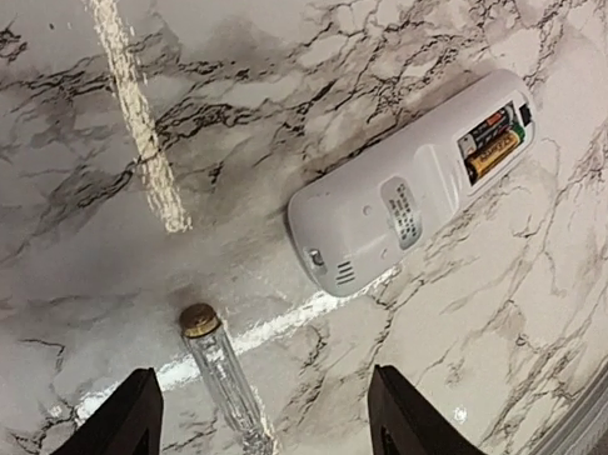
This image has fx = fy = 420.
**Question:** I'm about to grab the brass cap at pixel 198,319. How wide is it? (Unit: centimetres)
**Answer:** About 1.2 cm, judging by the image.

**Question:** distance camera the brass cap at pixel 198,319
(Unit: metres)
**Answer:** Somewhere near 0.136 m.

